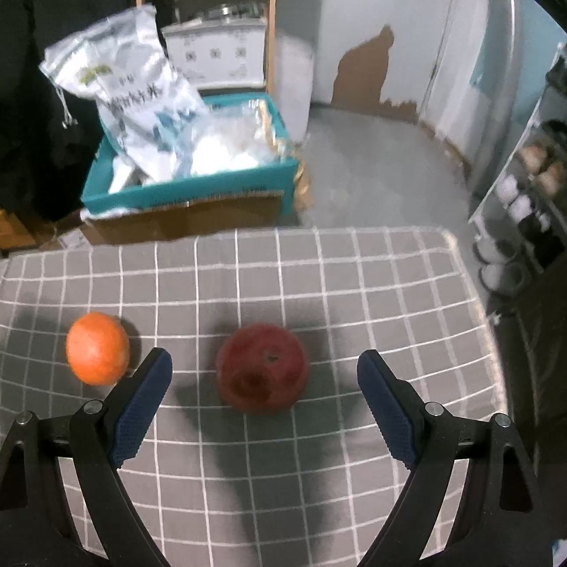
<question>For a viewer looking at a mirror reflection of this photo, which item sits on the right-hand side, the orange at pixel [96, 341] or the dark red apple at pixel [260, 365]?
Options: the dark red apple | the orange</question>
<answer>the orange</answer>
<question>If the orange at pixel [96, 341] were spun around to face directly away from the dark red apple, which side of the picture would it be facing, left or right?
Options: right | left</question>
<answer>left</answer>
